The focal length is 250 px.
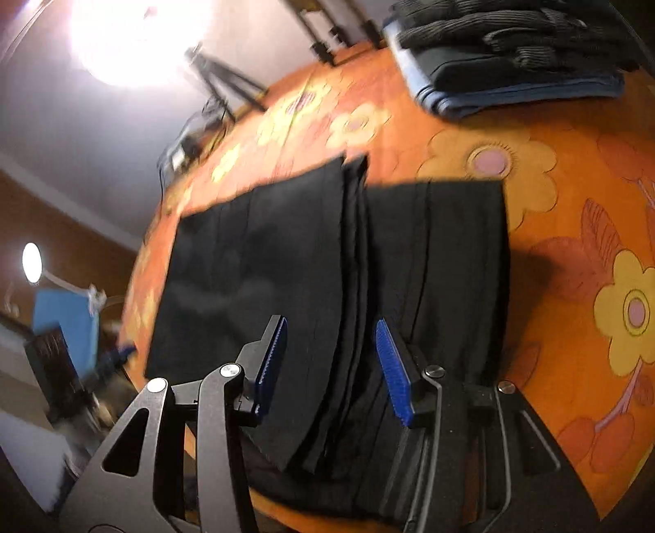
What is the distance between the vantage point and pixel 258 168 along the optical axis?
0.973ft

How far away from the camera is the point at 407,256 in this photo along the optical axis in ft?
0.40

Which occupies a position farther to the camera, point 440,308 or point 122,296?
point 122,296

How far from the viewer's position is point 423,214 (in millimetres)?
119

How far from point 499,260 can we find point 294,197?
136mm

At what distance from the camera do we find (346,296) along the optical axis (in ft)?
0.43

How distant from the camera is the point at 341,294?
132 millimetres

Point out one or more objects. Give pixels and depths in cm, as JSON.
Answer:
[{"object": "black pants", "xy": [328, 267], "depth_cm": 14.2}]

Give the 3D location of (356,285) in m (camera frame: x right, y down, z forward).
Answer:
(0.015, 0.013, 0.130)

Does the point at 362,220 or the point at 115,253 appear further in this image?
the point at 115,253

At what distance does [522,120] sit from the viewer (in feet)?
0.42

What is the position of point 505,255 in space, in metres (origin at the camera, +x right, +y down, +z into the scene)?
(0.079, -0.003, 0.094)

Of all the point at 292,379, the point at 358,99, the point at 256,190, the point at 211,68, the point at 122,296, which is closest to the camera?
the point at 292,379

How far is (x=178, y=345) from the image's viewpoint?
22.6 cm

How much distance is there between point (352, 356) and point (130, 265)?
1.92 m

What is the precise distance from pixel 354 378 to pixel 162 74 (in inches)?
27.43

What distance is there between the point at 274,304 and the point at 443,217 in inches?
4.53

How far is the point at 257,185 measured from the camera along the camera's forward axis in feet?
0.69
